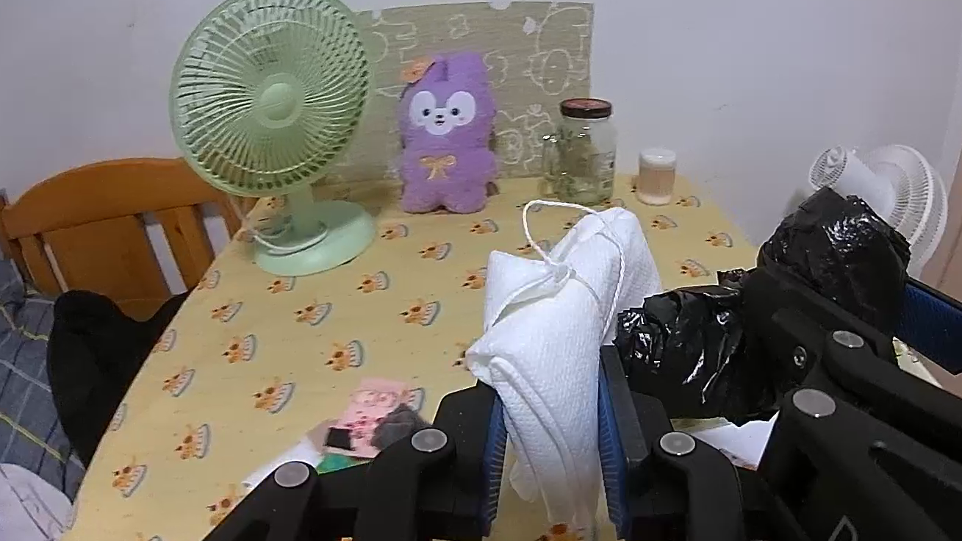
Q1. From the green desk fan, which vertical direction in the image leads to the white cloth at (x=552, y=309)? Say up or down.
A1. down

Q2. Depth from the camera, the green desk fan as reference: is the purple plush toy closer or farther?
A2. farther

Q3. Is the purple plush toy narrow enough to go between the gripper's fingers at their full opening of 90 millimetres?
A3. No

